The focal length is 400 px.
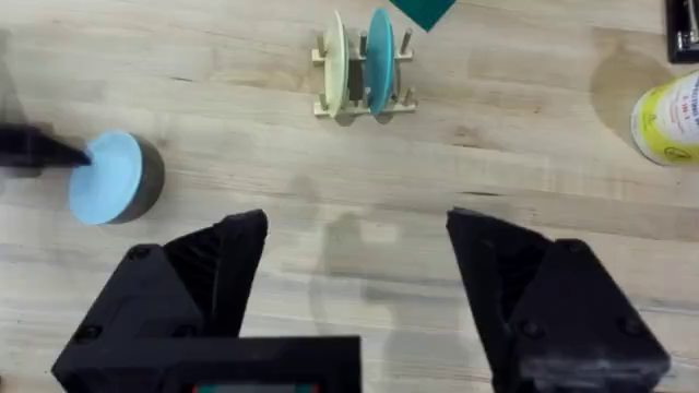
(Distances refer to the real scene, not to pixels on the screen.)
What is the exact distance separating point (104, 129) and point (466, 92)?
0.46 meters

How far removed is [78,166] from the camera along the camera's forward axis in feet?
1.56

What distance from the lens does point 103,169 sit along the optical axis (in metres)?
0.47

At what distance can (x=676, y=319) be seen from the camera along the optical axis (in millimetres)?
503

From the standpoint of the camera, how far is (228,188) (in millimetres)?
498

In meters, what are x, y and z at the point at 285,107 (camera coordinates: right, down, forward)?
(-0.087, -0.106, 0.508)

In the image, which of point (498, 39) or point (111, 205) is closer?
point (111, 205)

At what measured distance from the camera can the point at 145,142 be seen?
1.624 ft

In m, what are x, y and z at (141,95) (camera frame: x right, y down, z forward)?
(-0.268, -0.120, 0.503)

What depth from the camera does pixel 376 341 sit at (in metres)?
0.49

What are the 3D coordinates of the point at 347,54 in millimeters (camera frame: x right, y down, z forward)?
(-6, -135, 393)

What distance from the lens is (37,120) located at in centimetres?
49.7

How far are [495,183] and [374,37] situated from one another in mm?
235

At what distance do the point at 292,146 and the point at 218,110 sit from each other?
0.339ft

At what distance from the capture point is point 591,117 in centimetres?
52.0

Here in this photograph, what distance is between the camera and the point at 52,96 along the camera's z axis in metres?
0.50

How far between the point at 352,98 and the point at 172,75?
231 mm

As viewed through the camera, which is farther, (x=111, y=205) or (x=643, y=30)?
(x=643, y=30)

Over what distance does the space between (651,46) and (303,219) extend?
51.4 centimetres

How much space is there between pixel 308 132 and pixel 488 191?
0.790 ft

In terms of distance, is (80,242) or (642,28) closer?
(80,242)
